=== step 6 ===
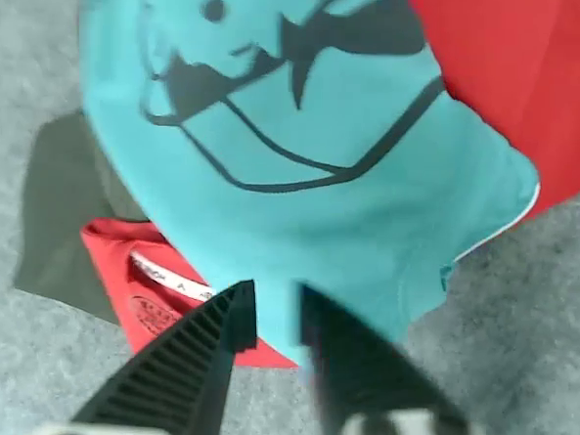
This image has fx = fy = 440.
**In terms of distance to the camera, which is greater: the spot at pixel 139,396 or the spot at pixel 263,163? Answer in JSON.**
{"answer": "spot at pixel 263,163"}

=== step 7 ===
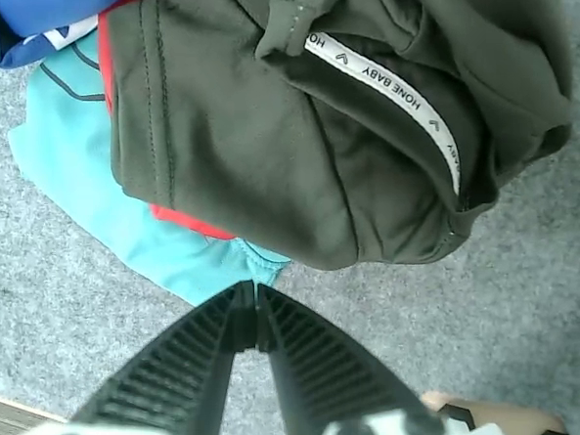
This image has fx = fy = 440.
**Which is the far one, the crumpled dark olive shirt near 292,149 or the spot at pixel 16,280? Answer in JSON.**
{"answer": "spot at pixel 16,280"}

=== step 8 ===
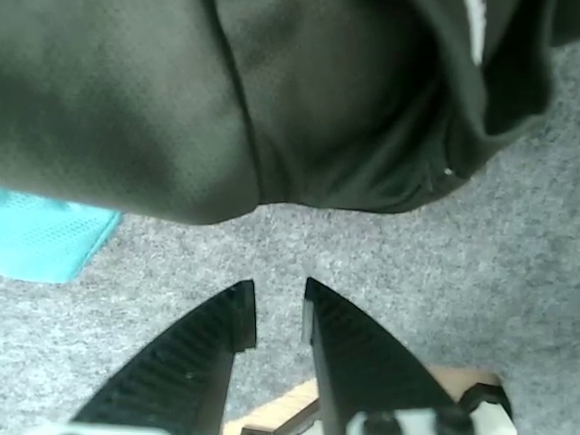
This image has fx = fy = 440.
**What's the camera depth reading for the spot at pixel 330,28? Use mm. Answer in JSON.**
{"answer_mm": 83}

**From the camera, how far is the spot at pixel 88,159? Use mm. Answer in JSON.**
{"answer_mm": 78}

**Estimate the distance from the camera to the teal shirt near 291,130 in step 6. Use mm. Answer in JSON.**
{"answer_mm": 234}

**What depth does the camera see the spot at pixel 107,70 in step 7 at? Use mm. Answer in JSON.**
{"answer_mm": 177}

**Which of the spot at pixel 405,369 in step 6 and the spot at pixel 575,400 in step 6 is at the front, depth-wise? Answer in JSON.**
{"answer": "spot at pixel 405,369 in step 6"}

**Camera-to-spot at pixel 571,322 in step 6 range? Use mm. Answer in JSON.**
{"answer_mm": 243}

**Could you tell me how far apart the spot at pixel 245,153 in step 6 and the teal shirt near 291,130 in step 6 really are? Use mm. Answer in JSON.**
{"answer_mm": 28}

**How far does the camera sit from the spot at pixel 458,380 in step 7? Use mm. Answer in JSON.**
{"answer_mm": 245}

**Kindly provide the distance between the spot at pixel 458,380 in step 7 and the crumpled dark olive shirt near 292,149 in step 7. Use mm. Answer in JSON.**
{"answer_mm": 163}

